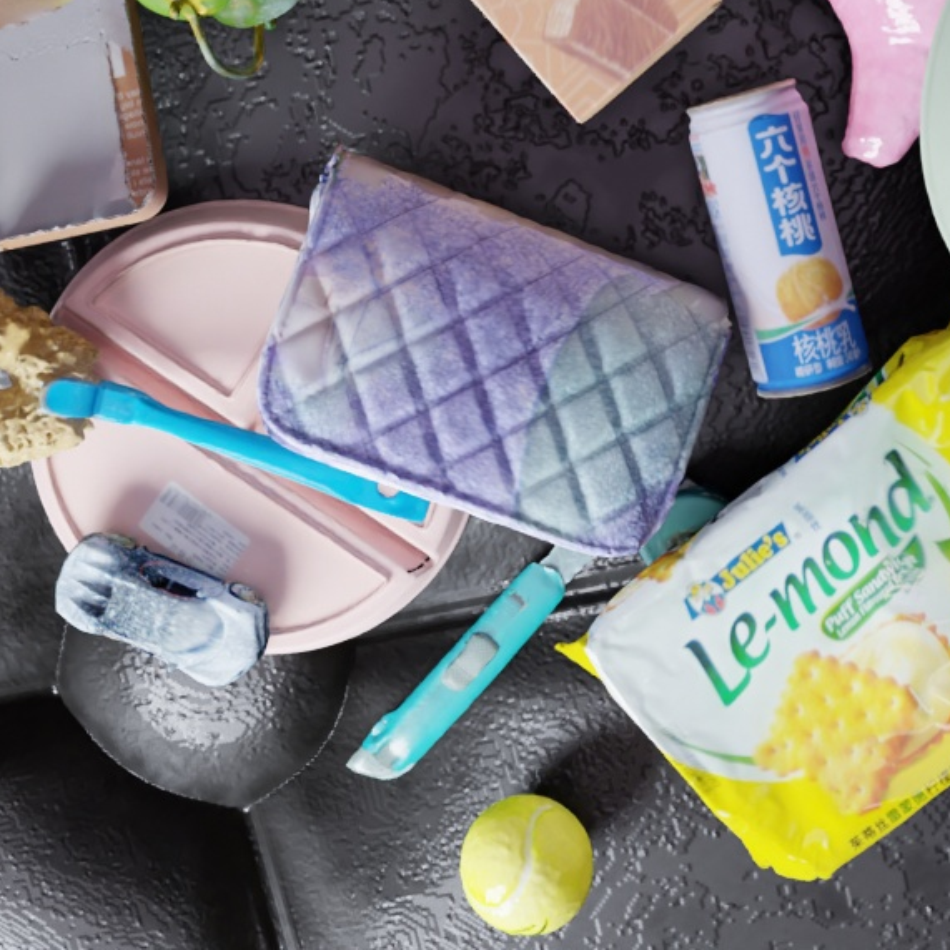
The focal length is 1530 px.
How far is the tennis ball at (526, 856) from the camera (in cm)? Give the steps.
Opposite edges: (526, 794), (526, 936)
Physical size ≈ 6.9 cm
Size in pixels = 936 − 794 = 142 px
Distance from the camera = focal length × physical size / size in pixels = 1530 × 6.9 / 142 = 74.3 cm
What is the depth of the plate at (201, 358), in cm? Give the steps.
Opposite edges: (124, 234), (339, 644)
Physical size ≈ 22.4 cm
Size in pixels = √((339 − 124)² + (644 − 234)²) = 463 px
Distance from the camera = focal length × physical size / size in pixels = 1530 × 22.4 / 463 = 74.0 cm
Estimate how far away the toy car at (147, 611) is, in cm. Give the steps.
Opposite edges: (62, 565), (263, 652)
Physical size ≈ 10.5 cm
Size in pixels = √((263 − 62)² + (652 − 565)²) = 219 px
Distance from the camera = focal length × physical size / size in pixels = 1530 × 10.5 / 219 = 73.4 cm
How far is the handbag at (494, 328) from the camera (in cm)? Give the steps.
Opposite edges: (288, 289), (697, 441)
Physical size ≈ 19.3 cm
Size in pixels = √((697 − 288)² + (441 − 289)²) = 436 px
Distance from the camera = focal length × physical size / size in pixels = 1530 × 19.3 / 436 = 67.7 cm
